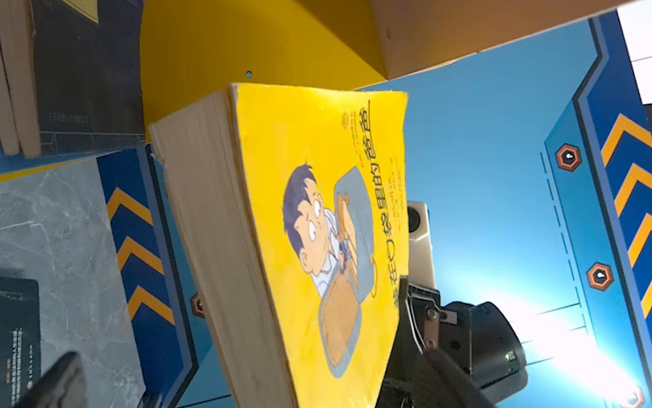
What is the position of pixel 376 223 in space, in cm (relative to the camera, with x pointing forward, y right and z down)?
(25.5, 2.6, 0.8)

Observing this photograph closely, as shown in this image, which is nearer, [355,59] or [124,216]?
[355,59]

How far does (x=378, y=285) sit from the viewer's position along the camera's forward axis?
24.6 centimetres

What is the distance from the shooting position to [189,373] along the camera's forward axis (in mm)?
768

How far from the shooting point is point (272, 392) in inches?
5.85

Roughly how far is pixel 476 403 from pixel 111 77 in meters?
0.304

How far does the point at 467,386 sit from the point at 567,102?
841mm

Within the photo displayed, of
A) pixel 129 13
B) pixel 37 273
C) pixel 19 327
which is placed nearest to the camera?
pixel 129 13

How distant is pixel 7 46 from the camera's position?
17.9 cm

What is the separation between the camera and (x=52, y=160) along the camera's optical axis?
219 mm

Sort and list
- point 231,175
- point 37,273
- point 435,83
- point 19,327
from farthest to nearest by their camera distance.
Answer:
point 435,83 → point 37,273 → point 19,327 → point 231,175

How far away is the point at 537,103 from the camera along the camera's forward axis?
2.633ft

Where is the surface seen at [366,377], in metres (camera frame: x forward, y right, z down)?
(0.210, 0.015, 0.070)

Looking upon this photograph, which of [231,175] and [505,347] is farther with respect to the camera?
[505,347]

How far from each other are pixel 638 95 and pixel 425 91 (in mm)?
369

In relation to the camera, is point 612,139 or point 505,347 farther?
point 612,139

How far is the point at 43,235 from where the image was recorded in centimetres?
45.9

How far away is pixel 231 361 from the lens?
150 mm

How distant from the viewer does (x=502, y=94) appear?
0.792 m

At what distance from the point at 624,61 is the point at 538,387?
54.6 cm

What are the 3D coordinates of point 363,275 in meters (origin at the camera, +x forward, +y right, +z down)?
(0.224, 0.016, 0.031)

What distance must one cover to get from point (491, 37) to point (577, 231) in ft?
2.323

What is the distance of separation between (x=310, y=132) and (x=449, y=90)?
2.137ft
